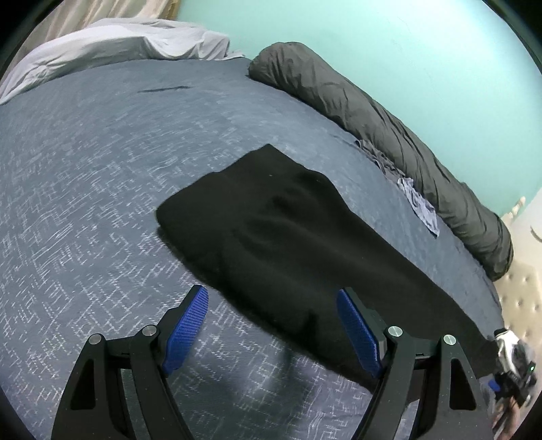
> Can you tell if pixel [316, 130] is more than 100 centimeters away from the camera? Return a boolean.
False
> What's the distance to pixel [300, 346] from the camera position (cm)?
15.9 centimeters, roughly.
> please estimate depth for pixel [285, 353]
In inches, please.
Roughly 5.9 inches from the viewpoint.
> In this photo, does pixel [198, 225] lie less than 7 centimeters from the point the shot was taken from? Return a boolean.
False
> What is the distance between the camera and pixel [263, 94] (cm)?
Pixel [263, 94] sits about 58.2 centimeters away.
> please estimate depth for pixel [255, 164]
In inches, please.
Roughly 7.9 inches from the viewpoint.
